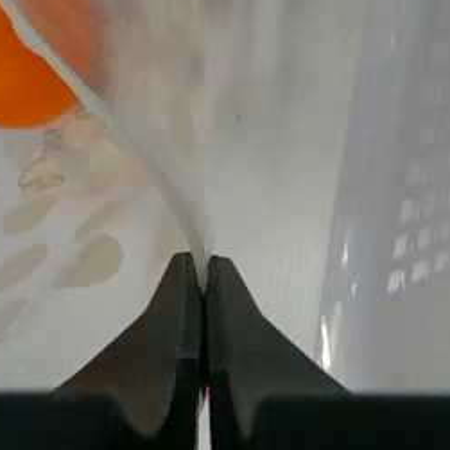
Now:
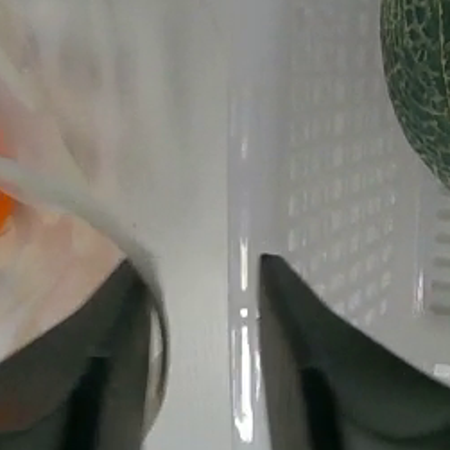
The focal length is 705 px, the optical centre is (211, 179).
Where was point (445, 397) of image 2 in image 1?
on the gripper
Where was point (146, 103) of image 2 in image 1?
out of view
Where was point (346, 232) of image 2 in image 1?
out of view
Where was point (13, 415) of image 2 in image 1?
on the gripper
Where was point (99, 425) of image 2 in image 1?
on the gripper
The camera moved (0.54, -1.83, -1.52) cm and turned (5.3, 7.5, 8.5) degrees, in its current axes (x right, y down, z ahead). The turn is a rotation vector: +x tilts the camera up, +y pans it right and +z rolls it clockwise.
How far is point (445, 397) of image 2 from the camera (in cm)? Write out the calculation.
In image 1: it moves with the camera, so can't triangulate
Depth by eye ≈ 7.5 cm
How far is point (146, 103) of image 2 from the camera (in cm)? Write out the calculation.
In image 1: out of view, so can't triangulate
Depth by eye ≈ 31.2 cm
